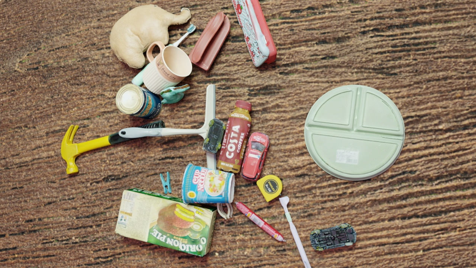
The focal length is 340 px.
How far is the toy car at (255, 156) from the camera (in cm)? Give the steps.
Edge pixels: (261, 132), (248, 180)
True size across the view ≈ 12.1 cm
Size in the image = sqrt((261 - 248)^2 + (180 - 132)^2) = 50 px
Depth = focal length * true size / size in the image = 340 * 12.1 / 50 = 82.3 cm
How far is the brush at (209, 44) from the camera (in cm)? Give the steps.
Edge pixels: (225, 14), (195, 65)
True size across the view ≈ 14.7 cm
Size in the image = sqrt((225 - 195)^2 + (65 - 14)^2) = 59 px
Depth = focal length * true size / size in the image = 340 * 14.7 / 59 = 84.7 cm
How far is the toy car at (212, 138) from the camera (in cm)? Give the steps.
Edge pixels: (219, 119), (209, 152)
True size across the view ≈ 8.6 cm
Size in the image = sqrt((219 - 209)^2 + (152 - 119)^2) = 34 px
Depth = focal length * true size / size in the image = 340 * 8.6 / 34 = 86.0 cm
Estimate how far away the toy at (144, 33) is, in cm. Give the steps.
Edge pixels: (124, 63), (185, 7)
True size across the view ≈ 21.4 cm
Size in the image = sqrt((185 - 124)^2 + (63 - 7)^2) = 83 px
Depth = focal length * true size / size in the image = 340 * 21.4 / 83 = 87.7 cm
